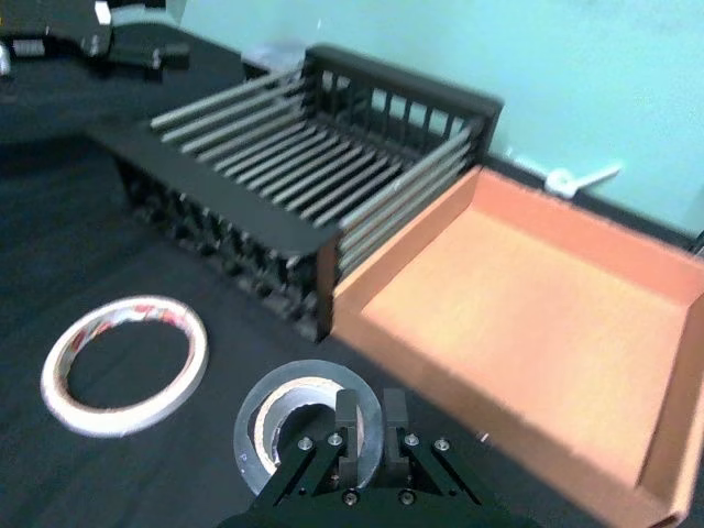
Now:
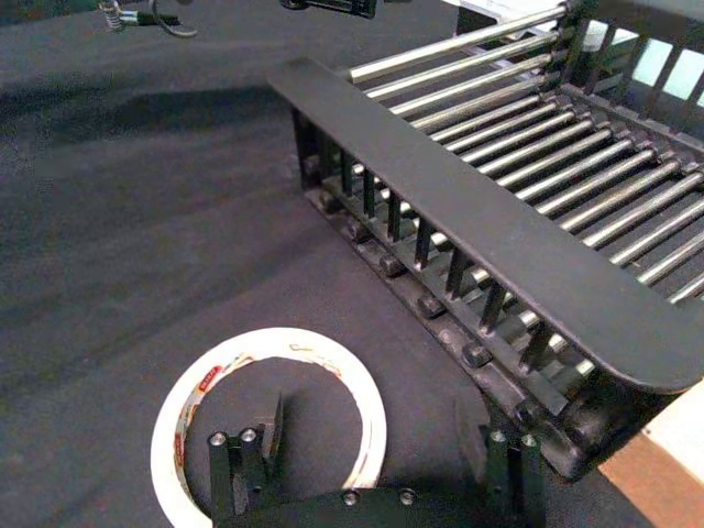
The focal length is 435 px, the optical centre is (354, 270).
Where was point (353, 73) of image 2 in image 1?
[155, 121]
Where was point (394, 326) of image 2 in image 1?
[209, 285]
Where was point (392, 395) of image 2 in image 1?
[210, 324]
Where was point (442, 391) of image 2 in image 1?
[243, 315]
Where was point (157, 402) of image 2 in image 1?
[40, 362]
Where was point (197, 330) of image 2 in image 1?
[62, 316]
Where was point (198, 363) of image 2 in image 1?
[67, 333]
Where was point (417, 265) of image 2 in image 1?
[217, 242]
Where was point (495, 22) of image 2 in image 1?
[268, 73]
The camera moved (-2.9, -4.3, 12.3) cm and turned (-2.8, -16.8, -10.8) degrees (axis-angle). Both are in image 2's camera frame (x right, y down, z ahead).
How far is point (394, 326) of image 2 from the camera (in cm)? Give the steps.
In image 1: (209, 285)
Lens distortion: small
Without the rotation = (209, 285) rotated by (2.8, 16.8, 10.8) degrees = (343, 249)
Disparity in y = 249 - 326 = -77 px
Pixels from centre = 249 - 270 = -21 px
Depth = (focal length × move down - pixels from centre × move ahead) / disparity = (435 × (-4.3) - (-21) × 12.3) / (-77) = (-1870.5 - (-258.3)) / (-77) = -1612.2 / (-77) = 20.9 cm
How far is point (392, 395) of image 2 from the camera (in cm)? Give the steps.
In image 1: (210, 324)
Lens distortion: small
Without the rotation = (210, 324) rotated by (2.8, 16.8, 10.8) degrees = (337, 286)
Disparity in y = 286 - 395 = -109 px
Pixels from centre = 286 - 270 = 16 px
Depth = (focal length × move down - pixels from centre × move ahead) / disparity = (435 × (-4.3) - 16 × 12.3) / (-109) = (-1870.5 - 196.8) / (-109) = -2067.3 / (-109) = 19.0 cm
